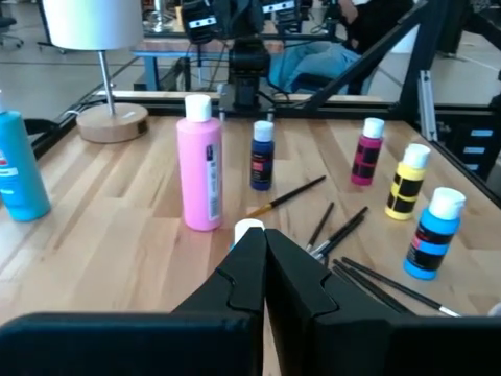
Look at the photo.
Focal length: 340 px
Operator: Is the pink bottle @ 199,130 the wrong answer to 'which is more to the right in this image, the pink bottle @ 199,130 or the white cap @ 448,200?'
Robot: yes
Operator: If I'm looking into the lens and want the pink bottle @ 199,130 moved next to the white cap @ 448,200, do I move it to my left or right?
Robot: left
